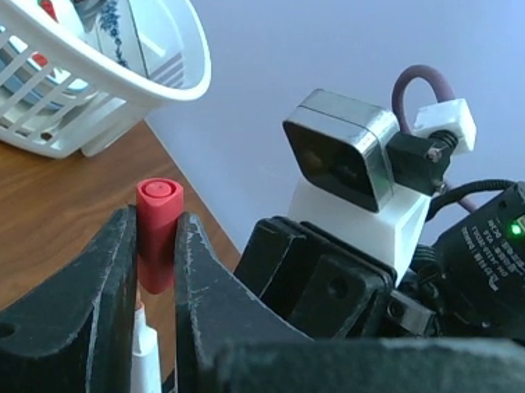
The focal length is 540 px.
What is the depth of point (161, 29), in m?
0.725
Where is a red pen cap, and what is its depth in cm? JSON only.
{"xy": [160, 195], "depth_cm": 14.0}
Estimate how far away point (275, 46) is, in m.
0.774
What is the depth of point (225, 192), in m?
0.840
